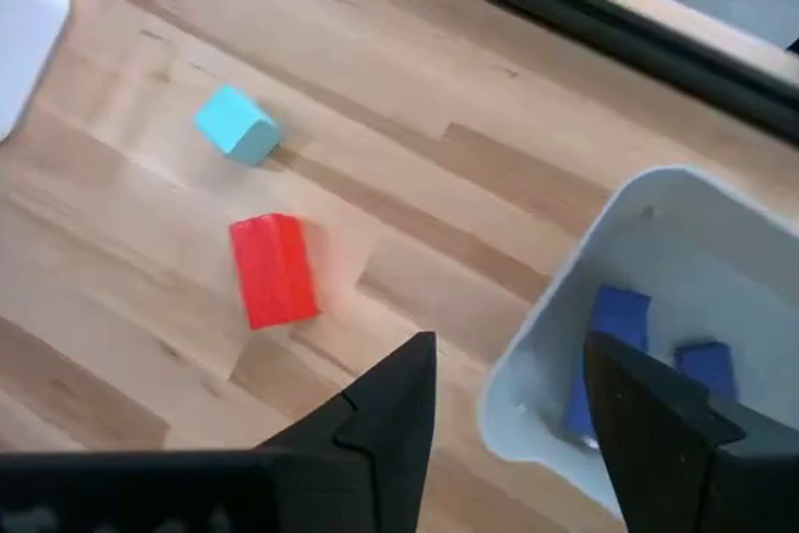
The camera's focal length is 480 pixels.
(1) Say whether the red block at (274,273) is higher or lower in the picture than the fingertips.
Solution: higher
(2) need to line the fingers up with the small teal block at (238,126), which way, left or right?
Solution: left
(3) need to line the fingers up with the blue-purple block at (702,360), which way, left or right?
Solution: right
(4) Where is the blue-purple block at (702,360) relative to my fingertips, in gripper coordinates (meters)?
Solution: 0.111 right, 0.078 down and 0.122 forward
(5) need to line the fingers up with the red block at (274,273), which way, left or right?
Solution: left
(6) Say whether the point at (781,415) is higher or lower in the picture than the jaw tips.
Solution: lower
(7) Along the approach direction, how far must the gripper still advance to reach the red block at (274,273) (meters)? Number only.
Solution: 0.149
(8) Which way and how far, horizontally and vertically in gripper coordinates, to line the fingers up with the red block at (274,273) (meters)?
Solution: 0.118 left and 0.039 down
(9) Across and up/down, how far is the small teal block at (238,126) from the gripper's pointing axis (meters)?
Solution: 0.141 left and 0.036 up
